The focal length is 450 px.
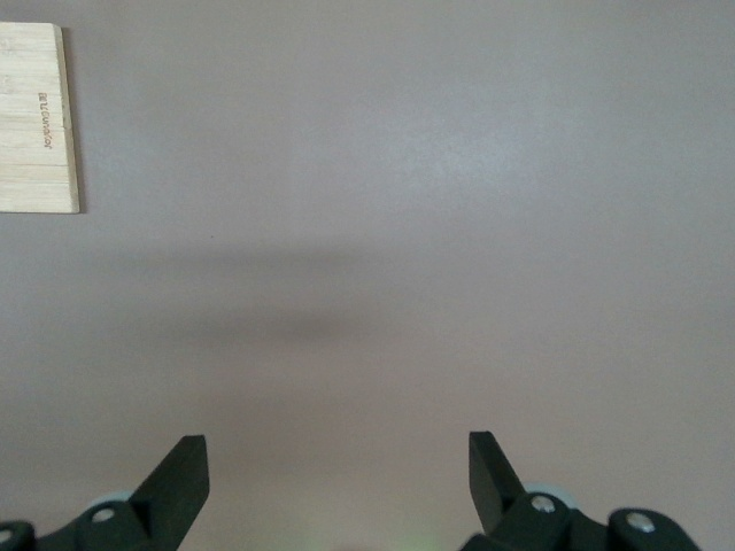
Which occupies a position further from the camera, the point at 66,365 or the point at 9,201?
the point at 66,365

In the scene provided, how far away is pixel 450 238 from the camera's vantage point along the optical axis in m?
0.61

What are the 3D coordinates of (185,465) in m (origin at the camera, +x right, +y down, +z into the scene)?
(-0.056, 0.058, 0.135)

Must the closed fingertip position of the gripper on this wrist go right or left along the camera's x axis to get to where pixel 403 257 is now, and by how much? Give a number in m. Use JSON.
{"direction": "right", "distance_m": 0.057}

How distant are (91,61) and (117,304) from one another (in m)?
0.33

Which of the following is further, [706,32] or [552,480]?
[552,480]

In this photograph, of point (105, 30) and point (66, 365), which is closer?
point (105, 30)

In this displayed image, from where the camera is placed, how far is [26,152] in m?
0.58

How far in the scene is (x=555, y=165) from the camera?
1.924ft

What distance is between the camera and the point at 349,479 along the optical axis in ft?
2.23

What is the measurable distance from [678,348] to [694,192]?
0.22 m

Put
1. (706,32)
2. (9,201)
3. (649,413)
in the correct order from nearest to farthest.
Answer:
(706,32) < (9,201) < (649,413)

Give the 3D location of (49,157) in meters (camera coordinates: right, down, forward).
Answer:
(-0.425, -0.159, 0.584)

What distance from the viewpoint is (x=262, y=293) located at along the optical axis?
63.0 cm

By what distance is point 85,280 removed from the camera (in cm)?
63.4

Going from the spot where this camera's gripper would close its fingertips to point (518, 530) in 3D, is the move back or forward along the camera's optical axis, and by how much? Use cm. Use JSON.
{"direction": "back", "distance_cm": 6.6}

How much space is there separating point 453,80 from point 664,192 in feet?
1.05

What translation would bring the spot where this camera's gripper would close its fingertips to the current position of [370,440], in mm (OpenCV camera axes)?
(11, 185, 503)

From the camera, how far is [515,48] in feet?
1.84

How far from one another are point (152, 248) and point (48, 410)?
31.0cm

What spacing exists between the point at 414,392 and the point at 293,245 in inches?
10.82

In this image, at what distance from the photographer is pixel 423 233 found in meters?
0.61

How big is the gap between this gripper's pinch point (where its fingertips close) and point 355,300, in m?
0.47

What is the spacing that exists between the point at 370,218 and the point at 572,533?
52.8cm

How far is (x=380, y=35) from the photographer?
0.56m

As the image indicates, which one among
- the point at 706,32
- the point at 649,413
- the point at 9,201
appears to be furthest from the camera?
the point at 649,413

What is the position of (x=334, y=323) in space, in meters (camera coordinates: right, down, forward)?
(-0.051, 0.065, 0.635)
